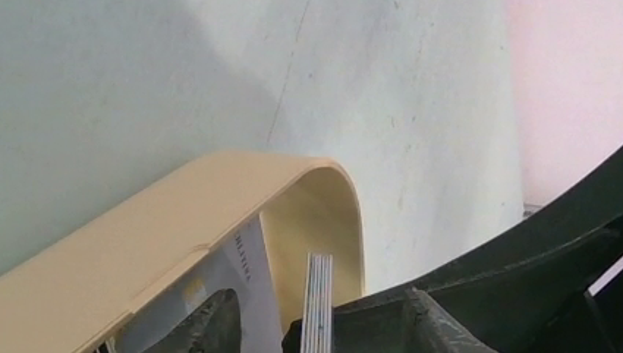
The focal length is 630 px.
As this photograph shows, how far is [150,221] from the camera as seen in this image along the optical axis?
0.496 feet

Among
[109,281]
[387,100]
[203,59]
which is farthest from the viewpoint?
[387,100]

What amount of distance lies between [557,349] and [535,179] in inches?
26.46

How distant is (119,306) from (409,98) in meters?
0.290

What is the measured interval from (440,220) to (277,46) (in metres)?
0.283

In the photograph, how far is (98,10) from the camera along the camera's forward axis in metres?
0.161

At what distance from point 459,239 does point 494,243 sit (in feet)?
1.238

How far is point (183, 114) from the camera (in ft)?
0.637

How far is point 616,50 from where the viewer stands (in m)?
0.586

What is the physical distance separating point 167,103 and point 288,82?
0.072 m

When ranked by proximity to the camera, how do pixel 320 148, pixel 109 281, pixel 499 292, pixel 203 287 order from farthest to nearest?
pixel 320 148 → pixel 499 292 → pixel 203 287 → pixel 109 281

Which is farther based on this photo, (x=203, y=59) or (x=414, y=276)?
(x=414, y=276)

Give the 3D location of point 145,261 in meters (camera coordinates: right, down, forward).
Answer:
(-0.035, 0.018, 0.133)

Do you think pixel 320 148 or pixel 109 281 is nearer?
pixel 109 281

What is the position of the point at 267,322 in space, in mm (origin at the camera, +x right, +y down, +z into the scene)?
(-13, 43, 182)

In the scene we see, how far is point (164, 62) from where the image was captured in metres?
0.185

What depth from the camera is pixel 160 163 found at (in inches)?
7.38

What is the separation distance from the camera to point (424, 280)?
0.587ft

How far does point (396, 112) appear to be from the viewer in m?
0.364

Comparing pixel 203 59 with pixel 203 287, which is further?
pixel 203 59

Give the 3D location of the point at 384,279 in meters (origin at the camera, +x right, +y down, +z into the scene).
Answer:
(0.045, 0.063, 0.383)

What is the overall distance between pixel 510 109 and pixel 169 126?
56.2 centimetres

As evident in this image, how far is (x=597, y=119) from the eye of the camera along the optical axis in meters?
0.678
